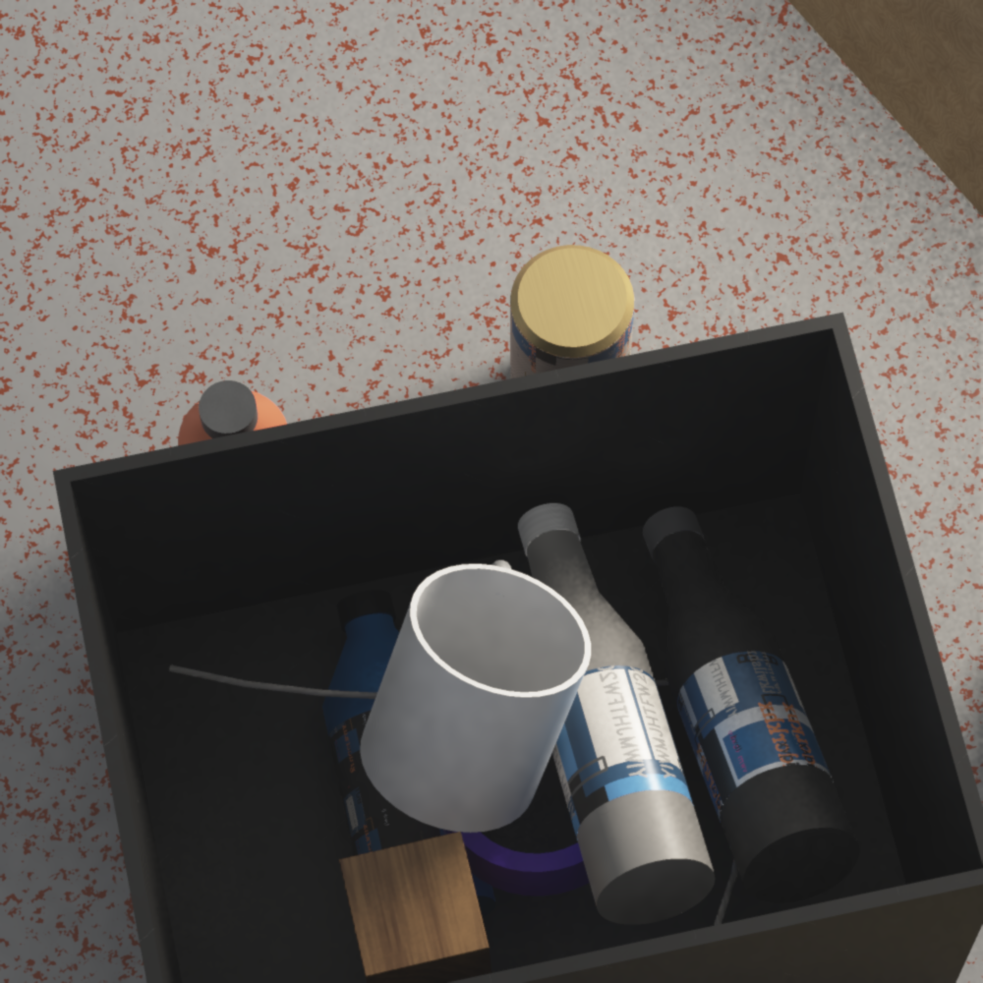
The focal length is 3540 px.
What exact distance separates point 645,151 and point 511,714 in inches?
18.38

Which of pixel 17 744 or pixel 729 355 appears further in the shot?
pixel 17 744

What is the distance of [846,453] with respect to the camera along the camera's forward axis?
179.3cm

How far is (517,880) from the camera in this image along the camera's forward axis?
1786 millimetres

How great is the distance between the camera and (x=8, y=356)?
200.1cm

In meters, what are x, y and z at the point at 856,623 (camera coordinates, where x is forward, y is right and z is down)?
(1.866, 0.193, 0.070)

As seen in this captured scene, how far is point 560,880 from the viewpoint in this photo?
1786mm

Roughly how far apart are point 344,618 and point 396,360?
7.07 inches

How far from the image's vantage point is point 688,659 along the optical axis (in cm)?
180.8

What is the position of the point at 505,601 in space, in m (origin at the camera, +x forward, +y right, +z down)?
(1.772, 0.007, 0.055)

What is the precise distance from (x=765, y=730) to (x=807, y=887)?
80 mm

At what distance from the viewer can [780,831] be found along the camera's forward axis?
1726 mm

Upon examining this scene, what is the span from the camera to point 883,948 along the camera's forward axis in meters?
1.73

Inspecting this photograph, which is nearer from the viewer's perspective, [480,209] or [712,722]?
[712,722]

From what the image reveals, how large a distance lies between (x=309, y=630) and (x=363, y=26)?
38.0 cm

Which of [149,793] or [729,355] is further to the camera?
[149,793]

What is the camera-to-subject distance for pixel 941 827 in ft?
5.72
